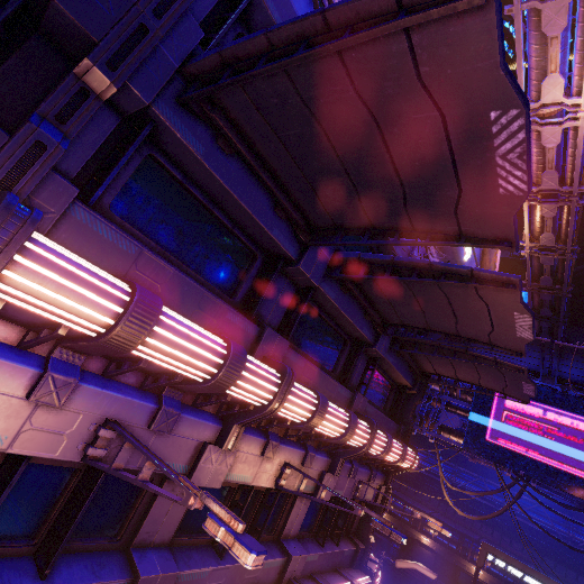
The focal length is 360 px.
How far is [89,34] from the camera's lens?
4266 millimetres

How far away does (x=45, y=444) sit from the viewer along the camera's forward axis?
497 cm

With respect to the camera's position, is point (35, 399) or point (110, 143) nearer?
point (35, 399)

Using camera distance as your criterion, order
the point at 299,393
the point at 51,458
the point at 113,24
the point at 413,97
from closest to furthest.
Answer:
1. the point at 413,97
2. the point at 113,24
3. the point at 51,458
4. the point at 299,393

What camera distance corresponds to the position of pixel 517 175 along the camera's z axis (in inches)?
168

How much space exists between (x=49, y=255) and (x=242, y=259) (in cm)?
419

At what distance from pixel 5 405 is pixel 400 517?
43.8m

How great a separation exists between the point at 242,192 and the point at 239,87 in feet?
5.90

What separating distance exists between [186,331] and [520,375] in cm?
1014

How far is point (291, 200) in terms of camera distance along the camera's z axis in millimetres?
7227

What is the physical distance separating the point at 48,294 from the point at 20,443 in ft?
7.20

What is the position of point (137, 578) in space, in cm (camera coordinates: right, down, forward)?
(-256, 482, 632)

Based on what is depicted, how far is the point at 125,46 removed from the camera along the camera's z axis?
4.55 metres

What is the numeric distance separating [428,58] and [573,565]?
44309 mm

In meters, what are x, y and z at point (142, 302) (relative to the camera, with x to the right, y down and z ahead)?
(-1.83, 0.13, 4.60)

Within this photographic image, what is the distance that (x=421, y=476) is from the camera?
3882cm

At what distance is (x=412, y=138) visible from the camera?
461 centimetres

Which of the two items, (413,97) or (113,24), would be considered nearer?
(413,97)

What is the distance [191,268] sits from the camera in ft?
22.7

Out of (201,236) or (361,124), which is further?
(201,236)

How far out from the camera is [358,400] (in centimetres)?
1121

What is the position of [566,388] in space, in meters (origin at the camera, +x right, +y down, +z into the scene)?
(13.33, 4.65, 16.51)

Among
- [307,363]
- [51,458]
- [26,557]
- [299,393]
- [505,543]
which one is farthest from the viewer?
[505,543]
